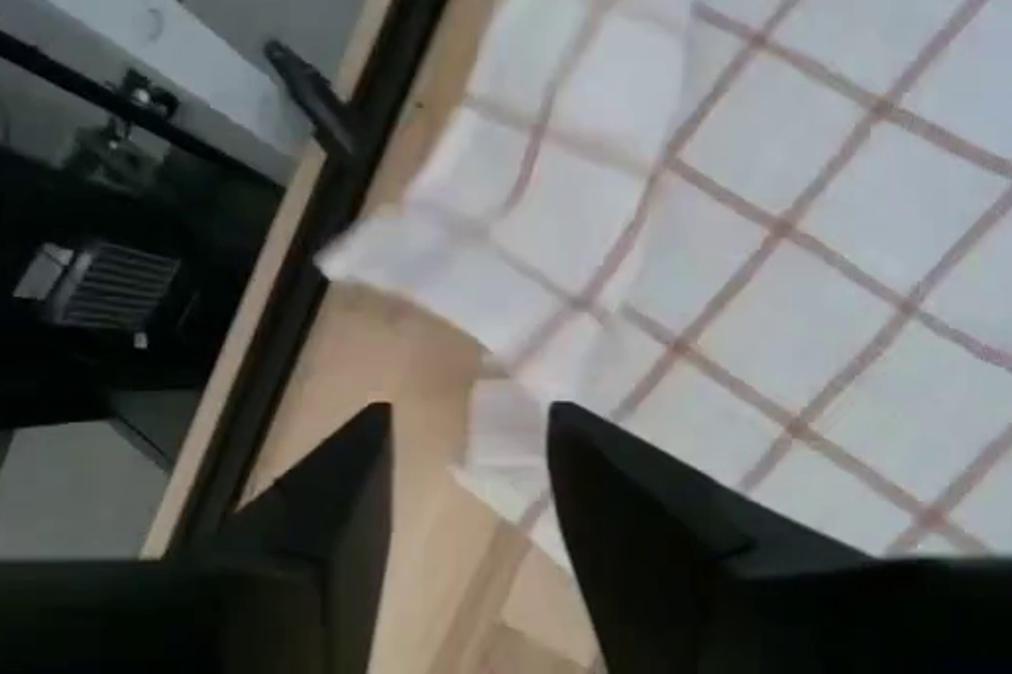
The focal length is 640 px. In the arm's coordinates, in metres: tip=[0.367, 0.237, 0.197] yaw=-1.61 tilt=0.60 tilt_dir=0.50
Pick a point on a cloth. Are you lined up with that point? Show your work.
Cloth: at (714, 221)
Where the gripper would land if it went straight down: (586, 433)
Offset right in the picture ~ 0.061 m
Offset up in the picture ~ 0.095 m
Picture right, in the arm's axes = (cos(yaw), sin(yaw)) = (cos(-1.61), sin(-1.61)) = (-0.039, -0.999)
Picture up, in the arm's axes = (-sin(yaw), cos(yaw)) = (0.999, -0.039)
Move = offset right * picture right + offset up * picture up = 0.061 * (-0.039, -0.999) + 0.095 * (0.999, -0.039) = (0.093, -0.065) m
Goal = tip + move = (0.367, 0.237) + (0.093, -0.065) = (0.460, 0.172) m
Distance to move = sqrt(0.093**2 + (-0.065)**2) = 0.113 m
Lined up (within 0.02 m)? 0.113 >= 0.02, so no
